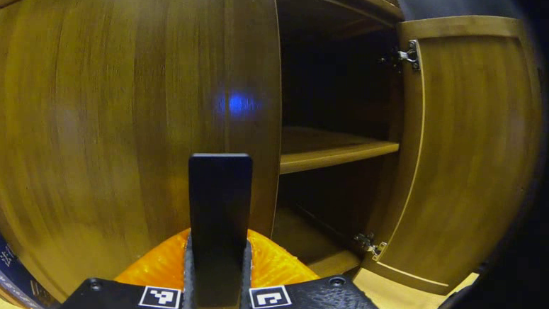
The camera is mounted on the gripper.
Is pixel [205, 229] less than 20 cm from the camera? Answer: Yes.
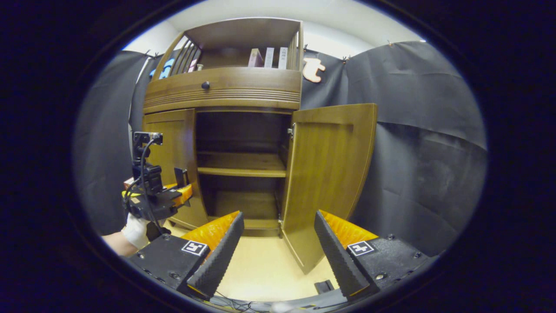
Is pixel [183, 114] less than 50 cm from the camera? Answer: Yes.
